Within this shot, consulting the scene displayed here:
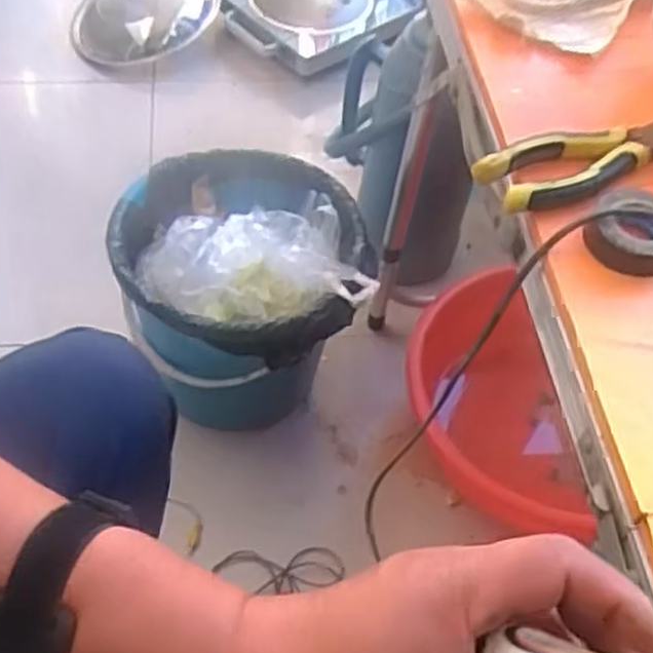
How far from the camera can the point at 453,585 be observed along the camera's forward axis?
0.259 metres

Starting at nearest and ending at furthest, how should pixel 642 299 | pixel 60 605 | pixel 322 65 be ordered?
1. pixel 60 605
2. pixel 642 299
3. pixel 322 65

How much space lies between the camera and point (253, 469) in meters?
0.981

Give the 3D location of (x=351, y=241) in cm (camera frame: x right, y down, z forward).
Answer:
(2.4, -9.0, 89.7)

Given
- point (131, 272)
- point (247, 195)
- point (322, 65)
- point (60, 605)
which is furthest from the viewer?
point (322, 65)

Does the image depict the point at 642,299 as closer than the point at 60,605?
No

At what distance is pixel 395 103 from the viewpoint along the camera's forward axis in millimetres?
997

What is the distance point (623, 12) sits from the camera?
640mm

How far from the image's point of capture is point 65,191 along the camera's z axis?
1475 millimetres

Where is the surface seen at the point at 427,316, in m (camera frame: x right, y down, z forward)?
(0.124, -0.009, 1.032)

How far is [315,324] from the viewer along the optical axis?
851 mm

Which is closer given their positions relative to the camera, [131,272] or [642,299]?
[642,299]

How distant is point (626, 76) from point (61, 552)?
1.727ft

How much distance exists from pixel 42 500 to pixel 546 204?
1.161 ft

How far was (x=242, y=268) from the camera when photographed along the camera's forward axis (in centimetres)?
88.5

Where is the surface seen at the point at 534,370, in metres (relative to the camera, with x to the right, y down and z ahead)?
(0.276, 0.063, 1.106)

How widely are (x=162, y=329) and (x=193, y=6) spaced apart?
0.919 metres

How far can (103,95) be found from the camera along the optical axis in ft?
4.939

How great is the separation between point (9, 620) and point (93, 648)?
1.25 inches

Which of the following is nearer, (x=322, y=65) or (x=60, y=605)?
(x=60, y=605)

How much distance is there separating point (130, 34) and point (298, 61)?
321mm

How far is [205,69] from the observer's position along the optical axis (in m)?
1.511
